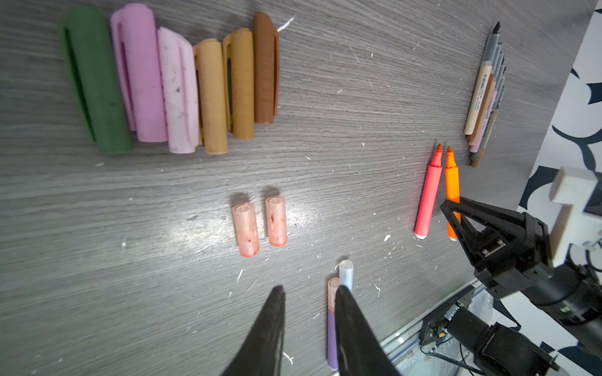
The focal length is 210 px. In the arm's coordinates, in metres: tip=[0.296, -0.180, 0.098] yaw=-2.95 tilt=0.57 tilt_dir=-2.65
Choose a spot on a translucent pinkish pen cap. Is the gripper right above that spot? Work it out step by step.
Translucent pinkish pen cap: pixel (243, 212)
Where the gripper would land: (257, 230)
Gap right in the image ≈ -0.007 m
Gap up in the image ≈ 0.015 m
Image right, in the arm's axes = (cos(yaw), sin(yaw)) = (cos(-2.95), sin(-2.95)) = (-0.982, -0.190)
Image up, in the arm's axes = (-sin(yaw), cos(yaw)) = (0.190, -0.982)
Move = gap right × image right + gap up × image up = -0.007 × (-0.982, -0.190) + 0.015 × (0.190, -0.982) = (0.010, -0.013) m
New position = tip + move = (0.296, -0.180) + (0.010, -0.013) = (0.306, -0.193) m
Length of the move = √(0.010² + (-0.013)²) = 0.016 m
Lined up (within 0.02 m)? 0.016 < 0.02, so yes
